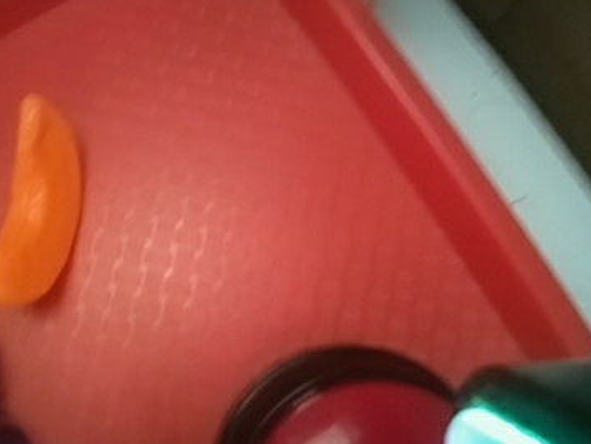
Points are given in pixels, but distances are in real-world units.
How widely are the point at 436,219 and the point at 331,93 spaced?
5.7 cm

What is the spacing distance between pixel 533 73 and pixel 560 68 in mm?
10

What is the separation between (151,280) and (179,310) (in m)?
0.013

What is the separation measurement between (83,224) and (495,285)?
0.454 ft

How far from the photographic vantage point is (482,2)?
0.723 ft

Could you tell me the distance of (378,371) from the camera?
0.152m

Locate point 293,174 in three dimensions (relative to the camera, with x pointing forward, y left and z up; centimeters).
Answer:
(18.7, 0.0, 1.6)

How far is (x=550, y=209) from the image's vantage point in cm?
20.5

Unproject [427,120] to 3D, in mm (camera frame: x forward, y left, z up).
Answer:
(179, -42, 33)

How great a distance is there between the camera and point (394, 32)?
20.8cm

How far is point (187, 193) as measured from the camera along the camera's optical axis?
0.591ft

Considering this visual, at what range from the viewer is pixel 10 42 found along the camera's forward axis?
0.180 metres

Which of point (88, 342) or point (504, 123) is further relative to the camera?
point (504, 123)

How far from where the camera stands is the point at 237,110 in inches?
7.41

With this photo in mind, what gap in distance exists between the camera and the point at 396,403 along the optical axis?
0.473ft

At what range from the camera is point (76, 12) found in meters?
0.186

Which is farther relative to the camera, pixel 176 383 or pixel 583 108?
pixel 583 108

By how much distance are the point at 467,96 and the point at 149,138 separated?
4.58 inches

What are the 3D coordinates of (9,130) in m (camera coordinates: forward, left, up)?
(0.174, 0.094, 0.031)

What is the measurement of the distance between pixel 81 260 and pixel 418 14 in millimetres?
151
